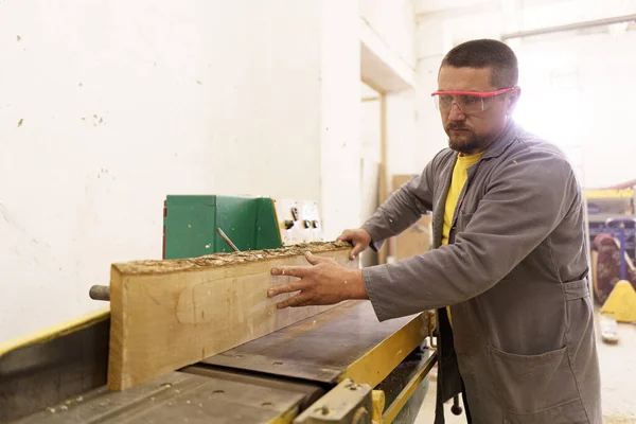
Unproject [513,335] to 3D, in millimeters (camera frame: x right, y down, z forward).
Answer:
(522, 329, 1173)

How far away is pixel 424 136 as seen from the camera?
5.07 meters

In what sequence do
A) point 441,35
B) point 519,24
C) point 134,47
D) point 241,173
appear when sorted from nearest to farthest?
point 134,47
point 241,173
point 519,24
point 441,35

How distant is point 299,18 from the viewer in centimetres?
264

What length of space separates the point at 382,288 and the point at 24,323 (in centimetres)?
131

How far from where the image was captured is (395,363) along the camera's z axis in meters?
1.08

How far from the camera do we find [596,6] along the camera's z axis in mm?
4426

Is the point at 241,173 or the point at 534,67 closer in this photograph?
the point at 241,173

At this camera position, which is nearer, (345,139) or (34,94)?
(34,94)

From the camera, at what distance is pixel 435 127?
5043mm

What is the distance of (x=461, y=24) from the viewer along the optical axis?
191 inches

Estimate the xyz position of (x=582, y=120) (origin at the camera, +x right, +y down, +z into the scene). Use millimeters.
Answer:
(3235, -1121, 5379)

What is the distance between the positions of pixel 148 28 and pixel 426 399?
8.32 feet

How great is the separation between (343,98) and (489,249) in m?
2.02

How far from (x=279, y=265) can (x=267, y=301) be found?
0.10 meters

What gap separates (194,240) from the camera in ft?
5.07

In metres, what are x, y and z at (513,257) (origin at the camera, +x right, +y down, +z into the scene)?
(0.45, 0.10, 1.02)

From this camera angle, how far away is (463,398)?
134 centimetres

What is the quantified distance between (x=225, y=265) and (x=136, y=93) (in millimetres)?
1346

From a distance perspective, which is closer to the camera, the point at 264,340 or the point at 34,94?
the point at 264,340

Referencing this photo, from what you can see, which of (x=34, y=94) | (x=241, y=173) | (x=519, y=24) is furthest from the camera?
(x=519, y=24)

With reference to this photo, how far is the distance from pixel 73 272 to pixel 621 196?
5279 millimetres

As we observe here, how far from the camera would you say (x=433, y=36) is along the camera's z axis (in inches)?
193
